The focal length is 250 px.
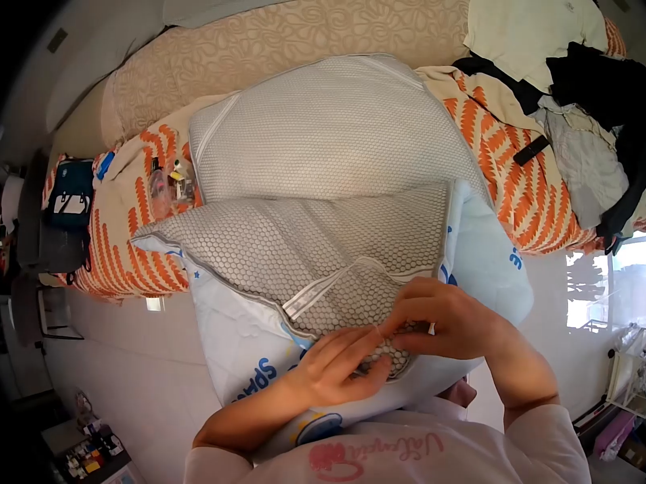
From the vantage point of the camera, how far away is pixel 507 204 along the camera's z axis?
501mm

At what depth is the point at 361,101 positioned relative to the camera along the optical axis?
0.541m

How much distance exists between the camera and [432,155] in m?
0.506

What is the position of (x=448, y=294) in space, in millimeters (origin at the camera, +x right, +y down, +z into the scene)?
(118, 50, 209)

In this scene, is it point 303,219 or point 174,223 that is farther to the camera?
point 303,219

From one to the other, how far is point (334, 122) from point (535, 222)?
63.3 centimetres

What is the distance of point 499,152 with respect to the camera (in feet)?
1.739

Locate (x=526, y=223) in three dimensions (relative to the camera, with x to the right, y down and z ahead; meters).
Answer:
(0.580, -0.059, 0.536)

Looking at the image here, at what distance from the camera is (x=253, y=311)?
1.093ft

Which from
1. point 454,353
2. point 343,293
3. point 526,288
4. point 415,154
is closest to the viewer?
point 454,353

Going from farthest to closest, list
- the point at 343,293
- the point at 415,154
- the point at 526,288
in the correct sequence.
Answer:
the point at 415,154
the point at 526,288
the point at 343,293

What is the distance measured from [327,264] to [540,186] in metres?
0.683

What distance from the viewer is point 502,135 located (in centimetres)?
50.6

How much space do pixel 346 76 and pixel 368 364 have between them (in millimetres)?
657

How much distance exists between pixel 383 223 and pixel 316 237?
0.369 ft

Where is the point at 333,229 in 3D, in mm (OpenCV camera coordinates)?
(18, -21, 438)

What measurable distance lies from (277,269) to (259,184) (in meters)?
0.269

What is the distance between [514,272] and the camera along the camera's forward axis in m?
0.377

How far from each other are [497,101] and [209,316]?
0.959 metres

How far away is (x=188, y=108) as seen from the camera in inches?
25.81

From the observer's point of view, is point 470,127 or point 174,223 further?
point 470,127

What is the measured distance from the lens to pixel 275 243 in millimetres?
374

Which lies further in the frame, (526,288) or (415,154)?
(415,154)
